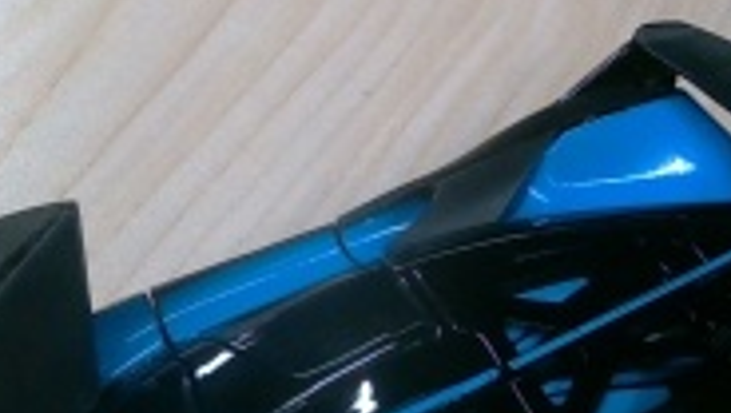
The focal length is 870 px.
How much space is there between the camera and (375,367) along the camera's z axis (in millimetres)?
89

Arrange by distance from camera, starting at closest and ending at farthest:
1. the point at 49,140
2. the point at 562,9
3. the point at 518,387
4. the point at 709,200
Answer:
the point at 518,387, the point at 709,200, the point at 49,140, the point at 562,9

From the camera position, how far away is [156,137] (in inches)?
5.76

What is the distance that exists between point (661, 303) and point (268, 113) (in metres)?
0.078

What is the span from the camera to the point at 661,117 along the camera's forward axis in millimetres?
115

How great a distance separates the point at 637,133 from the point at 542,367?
0.040 metres

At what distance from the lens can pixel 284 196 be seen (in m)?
0.141

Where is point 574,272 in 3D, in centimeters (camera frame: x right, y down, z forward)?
(2.4, 0.8, 10.0)

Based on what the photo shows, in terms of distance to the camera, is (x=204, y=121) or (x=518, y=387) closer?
(x=518, y=387)

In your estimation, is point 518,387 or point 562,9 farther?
point 562,9

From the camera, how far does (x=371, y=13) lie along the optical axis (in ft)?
0.539

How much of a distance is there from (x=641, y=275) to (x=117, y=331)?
0.060m

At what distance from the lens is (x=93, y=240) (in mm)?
135

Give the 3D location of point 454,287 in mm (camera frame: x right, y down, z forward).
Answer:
(10, 9, 96)

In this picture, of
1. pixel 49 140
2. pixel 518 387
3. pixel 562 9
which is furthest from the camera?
pixel 562 9

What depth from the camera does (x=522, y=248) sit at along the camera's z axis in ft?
0.335

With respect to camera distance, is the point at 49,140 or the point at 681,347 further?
the point at 49,140

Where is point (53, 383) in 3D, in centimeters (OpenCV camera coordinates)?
(-2.9, 1.6, 8.0)

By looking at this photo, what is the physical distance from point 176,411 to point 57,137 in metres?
0.076

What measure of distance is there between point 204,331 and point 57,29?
0.278 feet

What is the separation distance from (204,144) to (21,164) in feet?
0.098

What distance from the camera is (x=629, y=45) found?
4.69 inches

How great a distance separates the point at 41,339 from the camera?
7.9cm
